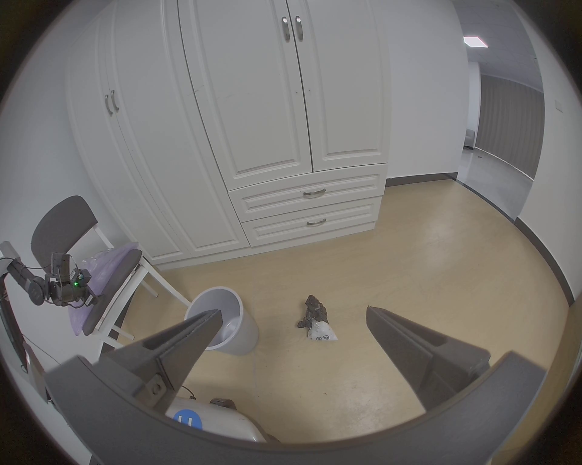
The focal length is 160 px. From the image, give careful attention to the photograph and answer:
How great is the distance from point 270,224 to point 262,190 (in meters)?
0.20

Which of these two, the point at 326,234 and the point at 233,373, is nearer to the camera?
the point at 233,373

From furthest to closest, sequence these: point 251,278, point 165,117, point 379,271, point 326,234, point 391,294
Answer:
1. point 326,234
2. point 251,278
3. point 379,271
4. point 391,294
5. point 165,117

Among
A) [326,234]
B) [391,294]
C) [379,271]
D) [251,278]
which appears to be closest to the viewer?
[391,294]

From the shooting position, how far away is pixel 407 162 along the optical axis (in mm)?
1243

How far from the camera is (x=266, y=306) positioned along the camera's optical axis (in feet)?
2.29

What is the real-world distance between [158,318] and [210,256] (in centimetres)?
51.2

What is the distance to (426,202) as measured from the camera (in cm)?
111.2

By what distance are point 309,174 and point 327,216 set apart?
10.34 inches

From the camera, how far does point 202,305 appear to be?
524 millimetres

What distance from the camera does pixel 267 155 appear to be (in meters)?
0.61

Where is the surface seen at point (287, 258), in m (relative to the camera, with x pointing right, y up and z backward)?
(-0.022, -0.147, -0.912)

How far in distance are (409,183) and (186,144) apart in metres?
1.90

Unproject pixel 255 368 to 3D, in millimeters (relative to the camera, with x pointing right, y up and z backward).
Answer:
(-139, -529, -487)

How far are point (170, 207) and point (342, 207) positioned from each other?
2.961 ft

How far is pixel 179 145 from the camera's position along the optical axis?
51.1 cm

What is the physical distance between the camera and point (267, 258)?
0.94 metres

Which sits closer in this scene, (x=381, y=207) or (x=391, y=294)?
(x=391, y=294)

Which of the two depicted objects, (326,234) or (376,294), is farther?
(326,234)

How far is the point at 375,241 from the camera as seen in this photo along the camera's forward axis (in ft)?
2.94

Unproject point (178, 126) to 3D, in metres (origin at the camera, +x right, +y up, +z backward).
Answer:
(-0.447, 0.423, -0.463)

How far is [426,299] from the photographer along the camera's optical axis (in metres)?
0.56

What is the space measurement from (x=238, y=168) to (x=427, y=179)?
1.94 metres
